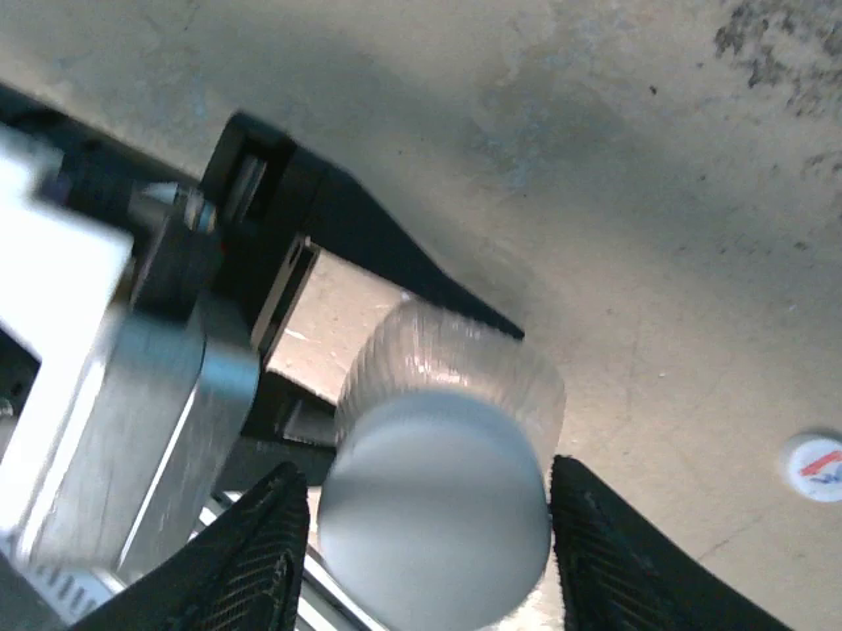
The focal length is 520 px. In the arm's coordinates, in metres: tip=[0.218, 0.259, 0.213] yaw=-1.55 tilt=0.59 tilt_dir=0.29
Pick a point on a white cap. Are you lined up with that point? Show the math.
White cap: at (434, 518)
Spot straight below the gripper: (429, 488)
Gap right in the picture ≈ 0.003 m
Gap up in the picture ≈ -0.002 m
Picture right, in the arm's axes = (cos(yaw), sin(yaw)) = (cos(-1.55), sin(-1.55)) = (0.021, -1.000)
Picture up, in the arm's axes = (-sin(yaw), cos(yaw)) = (1.000, 0.021)
Move = gap right × picture right + gap up × picture up = 0.003 × (0.021, -1.000) + (-0.002) × (1.000, 0.021) = (-0.002, -0.003) m
Goal = tip + move = (0.218, 0.259) + (-0.002, -0.003) = (0.216, 0.256) m
Distance to move = √((-0.002)² + (-0.003)²) = 0.004 m
Lined up (within 0.02 m)? 0.004 < 0.02, so yes
